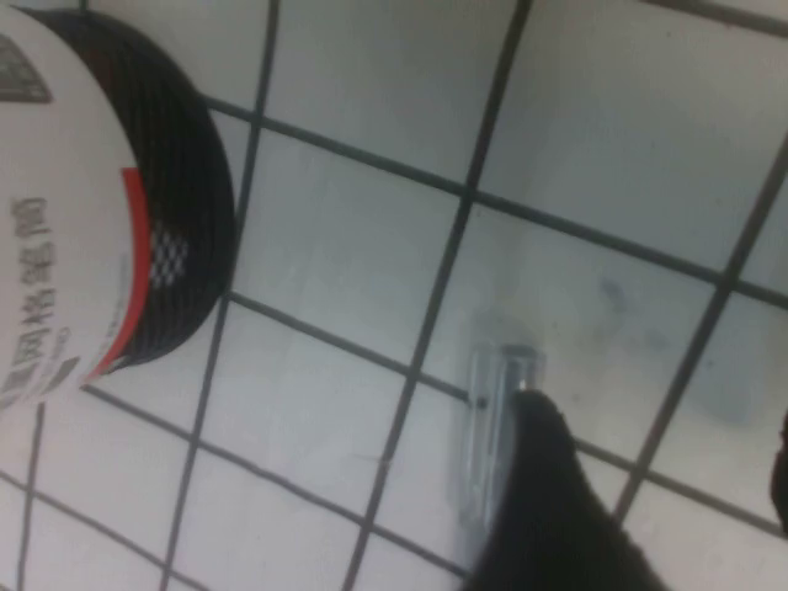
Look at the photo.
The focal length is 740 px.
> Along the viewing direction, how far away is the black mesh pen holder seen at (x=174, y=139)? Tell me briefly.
About 150mm from the camera.
